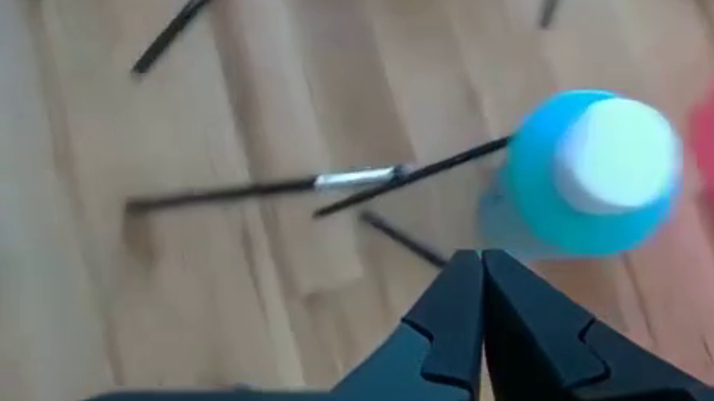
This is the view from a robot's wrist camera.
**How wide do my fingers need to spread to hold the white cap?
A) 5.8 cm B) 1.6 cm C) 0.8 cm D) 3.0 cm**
D) 3.0 cm

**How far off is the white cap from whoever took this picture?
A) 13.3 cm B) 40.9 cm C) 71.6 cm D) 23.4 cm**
A) 13.3 cm

